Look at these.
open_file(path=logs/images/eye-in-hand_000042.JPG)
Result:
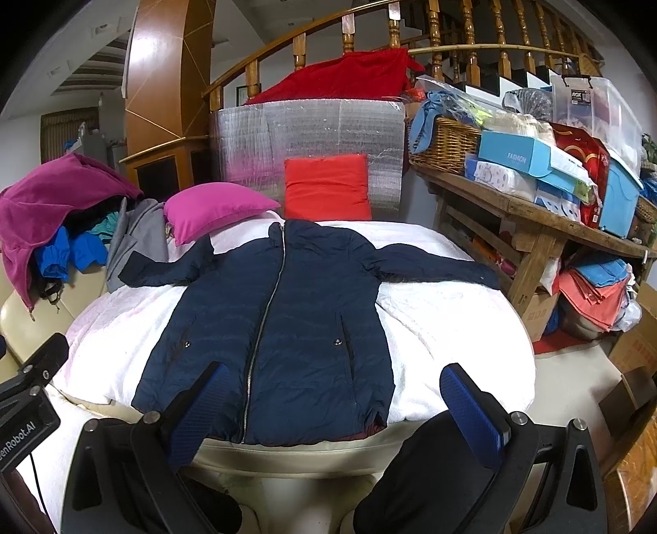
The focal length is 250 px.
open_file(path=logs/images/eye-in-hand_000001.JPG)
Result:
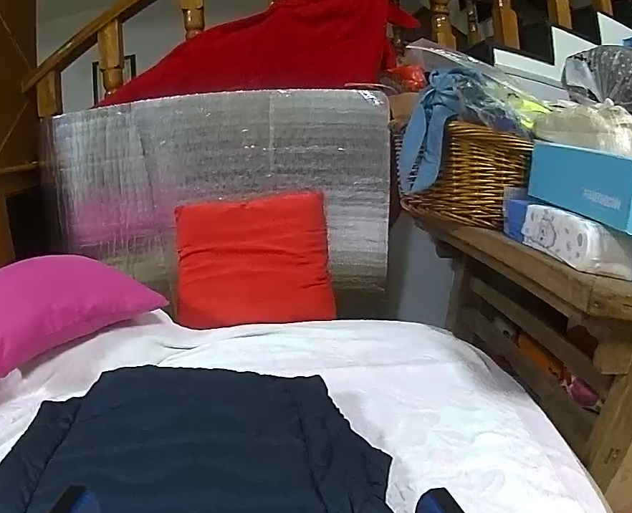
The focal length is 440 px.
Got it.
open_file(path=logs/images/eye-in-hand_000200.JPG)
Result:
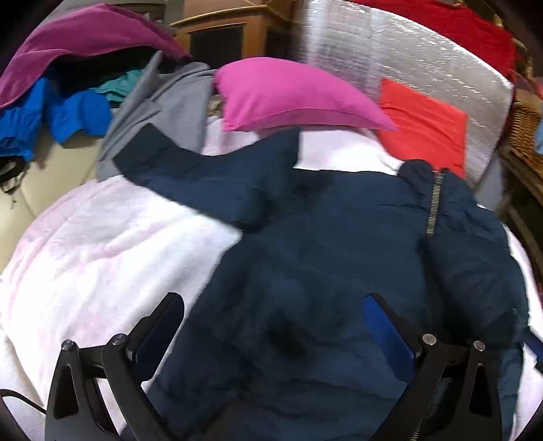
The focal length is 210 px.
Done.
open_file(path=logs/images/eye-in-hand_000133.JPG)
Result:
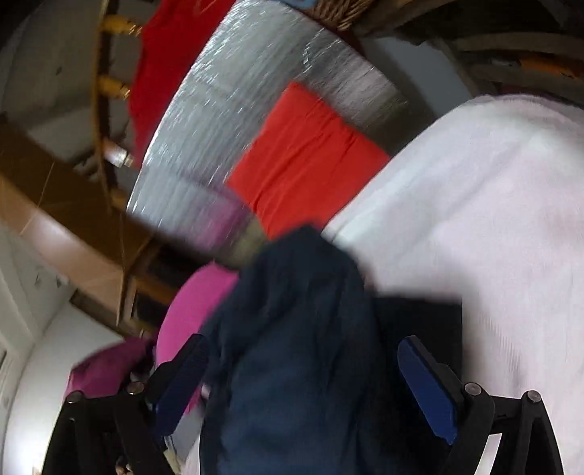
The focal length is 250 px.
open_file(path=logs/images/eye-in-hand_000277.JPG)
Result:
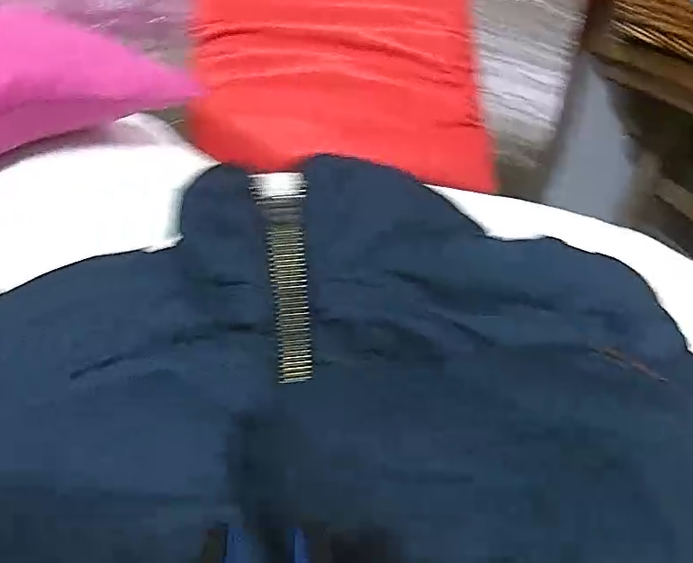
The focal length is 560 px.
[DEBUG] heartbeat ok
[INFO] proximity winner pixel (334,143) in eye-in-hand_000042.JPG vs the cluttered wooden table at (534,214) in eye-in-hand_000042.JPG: the cluttered wooden table at (534,214) in eye-in-hand_000042.JPG
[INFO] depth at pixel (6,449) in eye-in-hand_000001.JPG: 51.3 centimetres
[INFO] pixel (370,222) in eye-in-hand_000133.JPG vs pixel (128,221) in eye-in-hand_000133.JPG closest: pixel (370,222) in eye-in-hand_000133.JPG
